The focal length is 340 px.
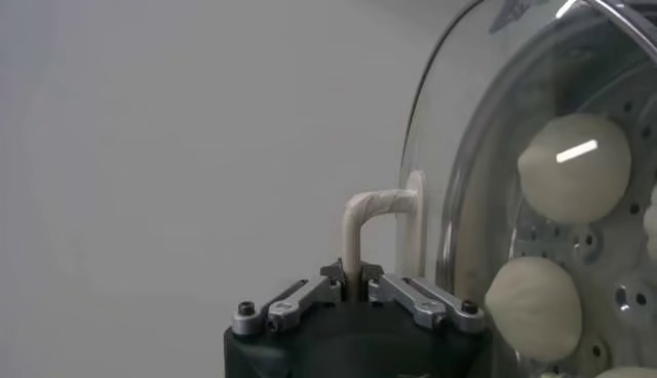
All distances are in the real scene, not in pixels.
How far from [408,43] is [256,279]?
1.852 feet

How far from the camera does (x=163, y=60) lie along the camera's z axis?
628 millimetres

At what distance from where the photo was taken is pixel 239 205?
22.47 inches

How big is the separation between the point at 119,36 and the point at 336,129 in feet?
1.445

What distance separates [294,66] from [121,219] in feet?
1.388

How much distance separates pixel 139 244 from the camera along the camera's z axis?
0.554 meters

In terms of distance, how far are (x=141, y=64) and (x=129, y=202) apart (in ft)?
0.855

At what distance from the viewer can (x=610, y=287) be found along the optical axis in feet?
0.739

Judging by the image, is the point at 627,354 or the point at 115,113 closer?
the point at 627,354

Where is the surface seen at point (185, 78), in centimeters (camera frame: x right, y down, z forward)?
(-26.7, -21.5, 62.7)

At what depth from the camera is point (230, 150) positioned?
1.966ft

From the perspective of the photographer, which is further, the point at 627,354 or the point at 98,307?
the point at 98,307

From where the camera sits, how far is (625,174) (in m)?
0.213

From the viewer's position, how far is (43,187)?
56.3cm

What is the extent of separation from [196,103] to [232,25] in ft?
0.595

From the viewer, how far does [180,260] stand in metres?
0.549

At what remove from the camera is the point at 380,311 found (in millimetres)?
166

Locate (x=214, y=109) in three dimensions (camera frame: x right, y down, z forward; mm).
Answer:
(-210, -156, 620)

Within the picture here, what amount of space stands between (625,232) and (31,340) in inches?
28.88

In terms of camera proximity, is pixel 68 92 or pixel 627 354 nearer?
pixel 627 354

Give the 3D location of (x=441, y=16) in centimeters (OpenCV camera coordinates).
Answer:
(25.2, -39.4, 74.7)
